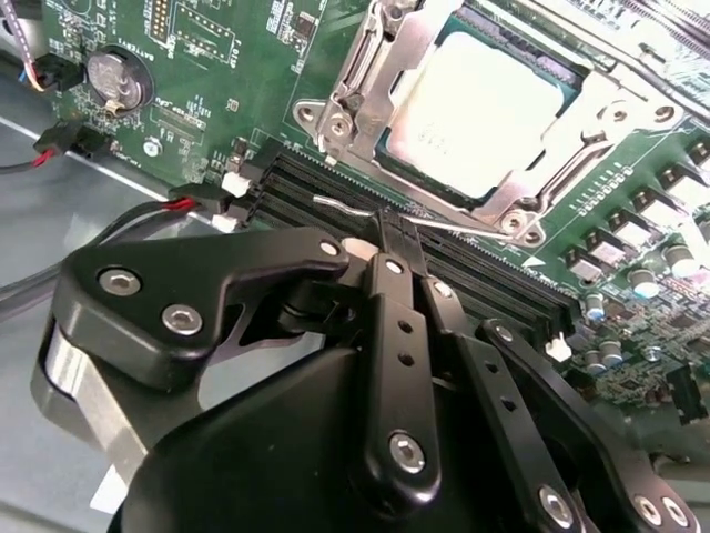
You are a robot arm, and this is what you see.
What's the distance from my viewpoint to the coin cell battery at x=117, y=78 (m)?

The camera is 0.152 meters from the coin cell battery at x=117, y=78.

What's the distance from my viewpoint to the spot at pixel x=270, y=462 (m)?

The camera is 0.061 meters from the spot at pixel x=270, y=462.

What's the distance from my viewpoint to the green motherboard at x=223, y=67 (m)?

The camera is 0.147 meters from the green motherboard at x=223, y=67.

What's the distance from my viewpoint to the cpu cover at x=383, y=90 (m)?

The camera is 0.132 meters from the cpu cover at x=383, y=90.

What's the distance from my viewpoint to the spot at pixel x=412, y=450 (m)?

The camera is 0.065 meters from the spot at pixel x=412, y=450.

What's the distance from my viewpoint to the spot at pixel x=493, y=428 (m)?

The camera is 0.077 meters from the spot at pixel x=493, y=428.

